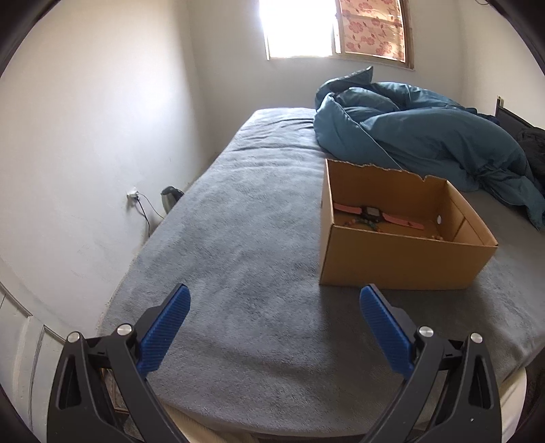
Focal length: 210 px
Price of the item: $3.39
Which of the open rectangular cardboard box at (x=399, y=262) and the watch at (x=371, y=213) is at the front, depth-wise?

the open rectangular cardboard box

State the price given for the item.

$3.39

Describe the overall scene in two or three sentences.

A bed with a grey cover stands by a pale wall, with a window at the far end. An open cardboard box holding a watch with a reddish strap sits on it, and a rumpled blue-grey blanket lies behind the box. Black gripper fingers with blue pads reach in from the bottom of the view.

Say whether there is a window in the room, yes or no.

Yes, there is a window above the far end of the room.

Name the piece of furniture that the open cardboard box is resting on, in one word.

Bed

